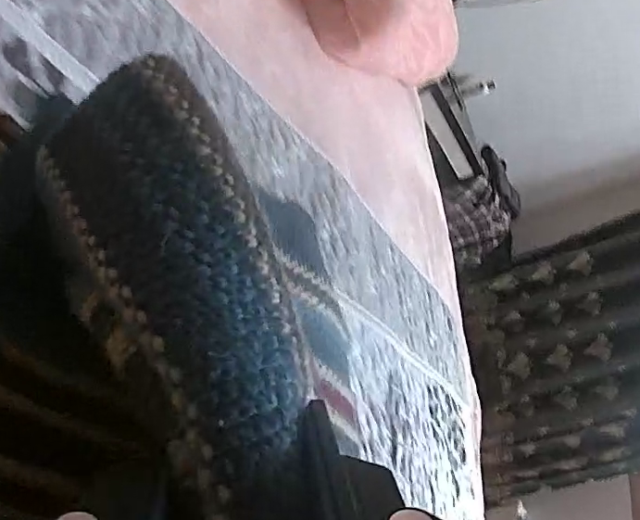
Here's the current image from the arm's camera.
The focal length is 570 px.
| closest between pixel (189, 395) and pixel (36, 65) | pixel (189, 395) |
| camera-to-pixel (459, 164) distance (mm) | 1949 |
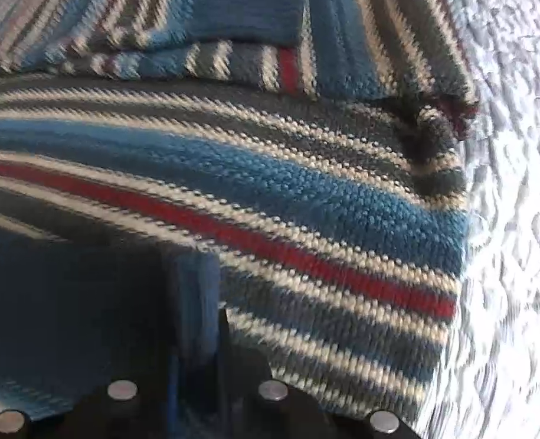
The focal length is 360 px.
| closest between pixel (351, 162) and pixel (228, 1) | pixel (351, 162) |
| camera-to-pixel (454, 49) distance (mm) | 166 |
